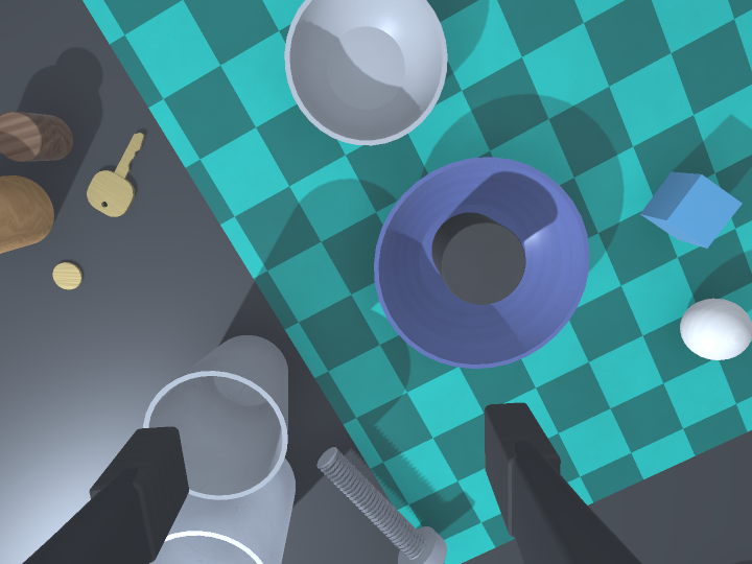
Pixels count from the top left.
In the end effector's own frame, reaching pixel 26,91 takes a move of 21.1 cm left, 9.1 cm up and 27.5 cm forward.
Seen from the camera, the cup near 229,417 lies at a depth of 38.2 cm.
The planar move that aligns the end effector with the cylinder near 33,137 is 19.0 cm left and 6.2 cm up.
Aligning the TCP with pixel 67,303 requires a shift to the left.
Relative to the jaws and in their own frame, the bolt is 1.9 cm right, 20.7 cm down and 24.6 cm forward.
